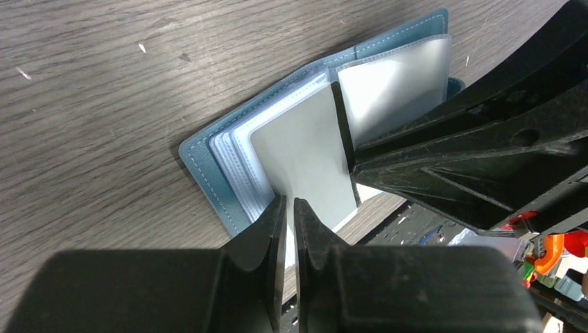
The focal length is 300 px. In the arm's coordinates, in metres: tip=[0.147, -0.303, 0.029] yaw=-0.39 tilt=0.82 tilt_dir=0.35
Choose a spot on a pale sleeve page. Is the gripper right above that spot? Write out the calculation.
Pale sleeve page: pixel (304, 152)
Going straight down, the gripper lands at: (267, 192)
Offset right in the picture: about 0.013 m
Offset up in the picture: about 0.024 m
Picture right, in the arm's axes = (cos(yaw), sin(yaw)) = (cos(-0.39), sin(-0.39)) = (0.925, -0.380)
Picture up, in the arm's axes = (-sin(yaw), cos(yaw)) = (0.380, 0.925)
Move = offset right * picture right + offset up * picture up = 0.013 * (0.925, -0.380) + 0.024 * (0.380, 0.925) = (0.021, 0.017) m
New position = tip + move = (0.147, -0.303) + (0.021, 0.017) = (0.168, -0.286) m
Distance to move = sqrt(0.021^2 + 0.017^2) = 0.027 m
Lined up (within 0.02 m)? 0.027 >= 0.02, so no
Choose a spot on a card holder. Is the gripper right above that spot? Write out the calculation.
Card holder: pixel (208, 164)
Going straight down, the gripper lands at: (267, 192)
Offset right in the picture: about -0.034 m
Offset up in the picture: about 0.026 m
Picture right, in the arm's axes = (cos(yaw), sin(yaw)) = (cos(-0.39), sin(-0.39)) = (0.925, -0.380)
Picture up, in the arm's axes = (-sin(yaw), cos(yaw)) = (0.380, 0.925)
Move = offset right * picture right + offset up * picture up = -0.034 * (0.925, -0.380) + 0.026 * (0.380, 0.925) = (-0.022, 0.037) m
New position = tip + move = (0.147, -0.303) + (-0.022, 0.037) = (0.125, -0.266) m
Distance to move = sqrt((-0.022)^2 + 0.037^2) = 0.043 m
Lined up (within 0.02 m)? 0.043 >= 0.02, so no
